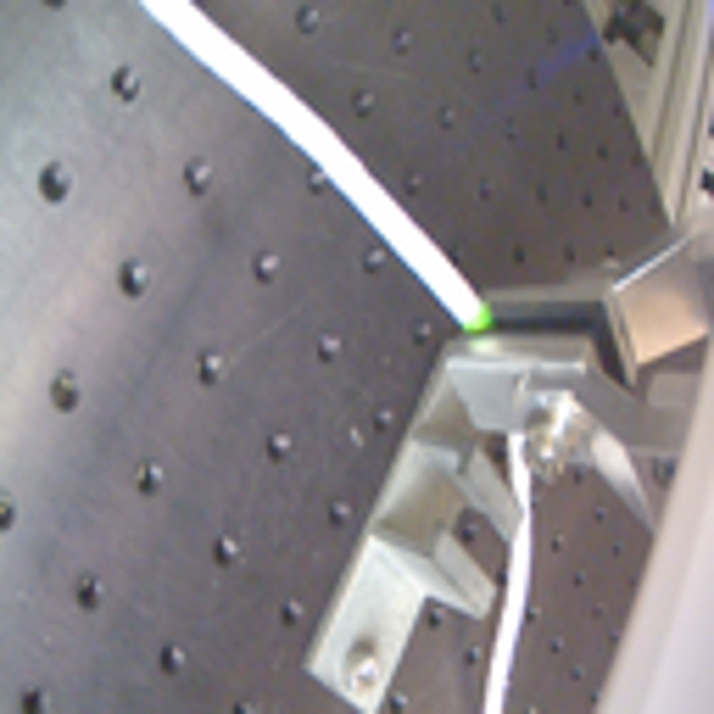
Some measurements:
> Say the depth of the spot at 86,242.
0.120 meters
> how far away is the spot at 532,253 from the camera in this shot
0.207 meters
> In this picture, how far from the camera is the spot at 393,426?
0.169 meters
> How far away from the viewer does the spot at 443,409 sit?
0.175 meters
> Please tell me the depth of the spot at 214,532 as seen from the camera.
0.137 meters
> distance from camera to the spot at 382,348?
0.166 meters
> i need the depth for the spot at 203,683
0.135 meters
